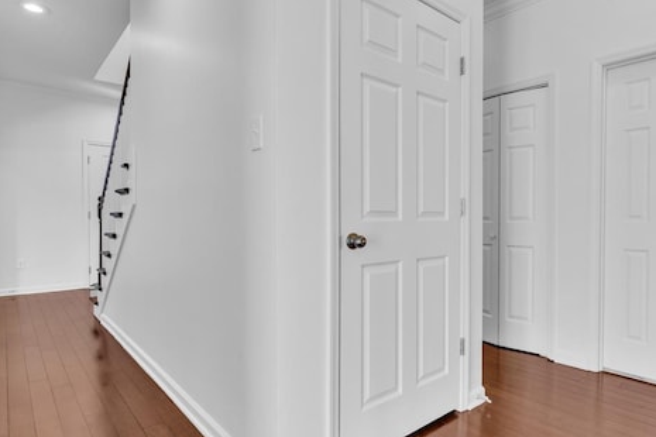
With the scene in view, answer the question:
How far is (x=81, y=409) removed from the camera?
2.37m

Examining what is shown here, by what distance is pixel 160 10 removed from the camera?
8.81ft

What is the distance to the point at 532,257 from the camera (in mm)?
3013

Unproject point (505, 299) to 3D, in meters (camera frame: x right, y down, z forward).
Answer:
(1.35, 0.62, 3.18)

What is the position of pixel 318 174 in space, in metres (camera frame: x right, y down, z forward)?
(-0.03, -0.16, 1.60)

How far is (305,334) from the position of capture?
1576 millimetres

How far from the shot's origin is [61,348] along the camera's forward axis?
3447mm

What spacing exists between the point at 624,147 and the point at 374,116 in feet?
6.03

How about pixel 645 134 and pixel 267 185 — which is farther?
pixel 645 134

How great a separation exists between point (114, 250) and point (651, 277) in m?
3.88

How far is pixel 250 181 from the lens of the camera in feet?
5.55

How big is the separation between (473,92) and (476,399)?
163 centimetres

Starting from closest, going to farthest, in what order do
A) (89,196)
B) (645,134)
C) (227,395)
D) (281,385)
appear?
(281,385), (227,395), (645,134), (89,196)

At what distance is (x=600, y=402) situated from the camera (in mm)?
2216

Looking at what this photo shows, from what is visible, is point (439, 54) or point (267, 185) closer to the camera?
point (267, 185)

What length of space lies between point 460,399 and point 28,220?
230 inches

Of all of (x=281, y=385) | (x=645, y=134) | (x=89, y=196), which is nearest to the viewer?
(x=281, y=385)

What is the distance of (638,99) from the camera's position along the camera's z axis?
250 centimetres

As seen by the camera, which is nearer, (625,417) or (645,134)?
(625,417)

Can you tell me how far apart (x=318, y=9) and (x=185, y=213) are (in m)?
1.26

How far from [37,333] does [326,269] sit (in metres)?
3.43

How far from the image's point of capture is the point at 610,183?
8.63 ft

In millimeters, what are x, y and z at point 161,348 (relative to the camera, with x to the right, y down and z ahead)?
(-980, 778, 2700)
